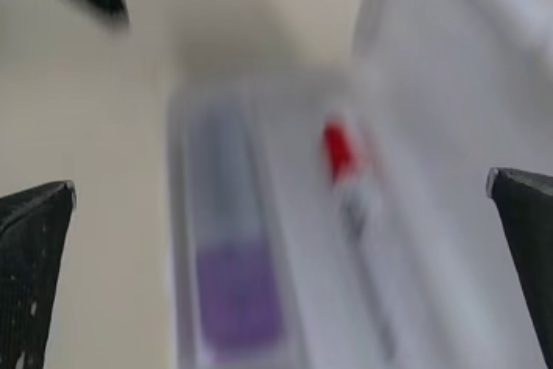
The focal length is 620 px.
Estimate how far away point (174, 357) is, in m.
0.199
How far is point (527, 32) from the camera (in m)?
0.141
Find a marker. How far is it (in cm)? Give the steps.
Position in the image: (394, 290)
Opposite edges: (365, 285), (414, 270)
Span in the image = sqrt((414 - 365)^2 + (285 - 270)^2) = 51 px
Real span: about 1.8 cm
Distance = focal length * real span / span in the image = 620 * 1.8 / 51 = 21.9 cm
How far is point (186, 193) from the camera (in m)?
0.249
